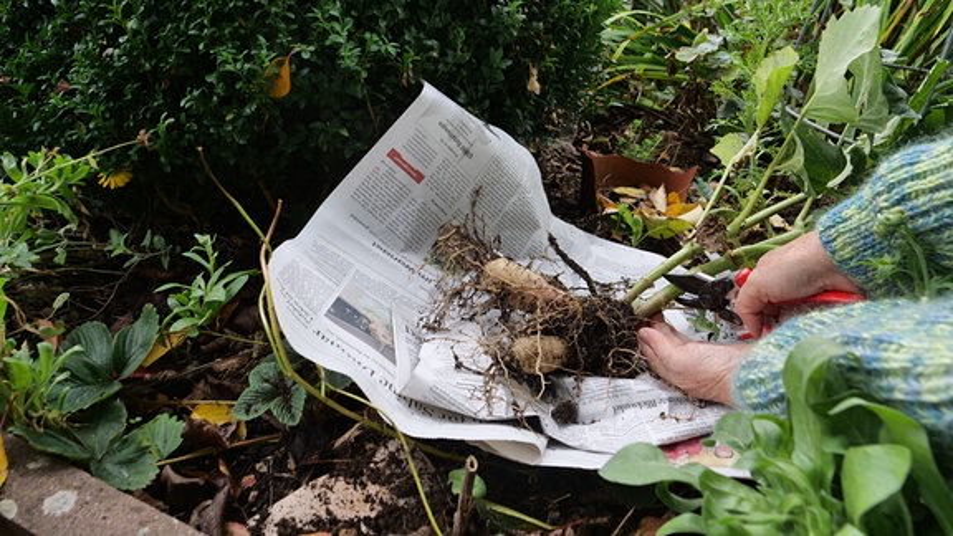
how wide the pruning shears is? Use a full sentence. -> Width-wise, the pruning shears comes in at 2.2 in.
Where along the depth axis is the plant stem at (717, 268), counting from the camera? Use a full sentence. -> Measured from the camera, the plant stem at (717, 268) is 43.0 in away.
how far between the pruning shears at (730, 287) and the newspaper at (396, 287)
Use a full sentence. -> In the real scene, the pruning shears at (730, 287) and the newspaper at (396, 287) are separated by 12.9 in, point to point.
